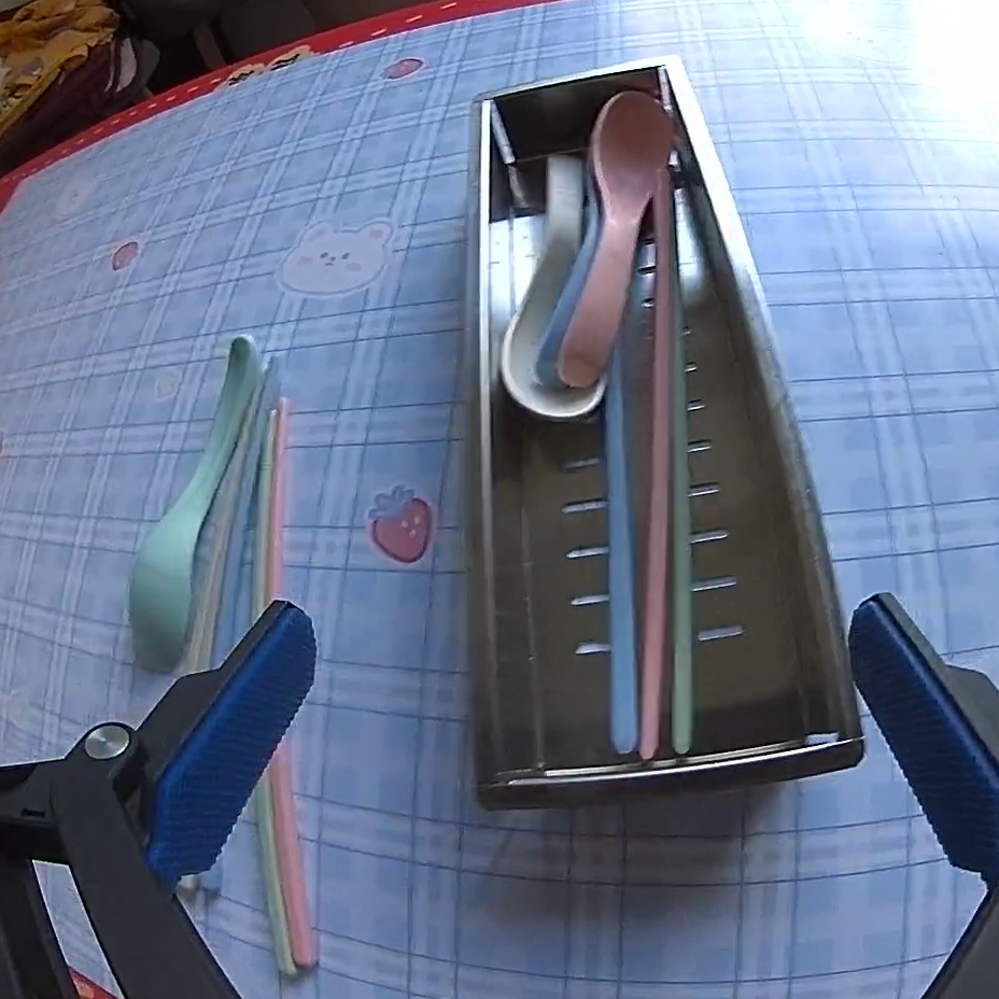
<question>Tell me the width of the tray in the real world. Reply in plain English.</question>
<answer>My estimate is 93 mm.</answer>
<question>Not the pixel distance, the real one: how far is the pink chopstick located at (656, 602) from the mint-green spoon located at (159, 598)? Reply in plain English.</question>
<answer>Somewhere around 193 mm.</answer>
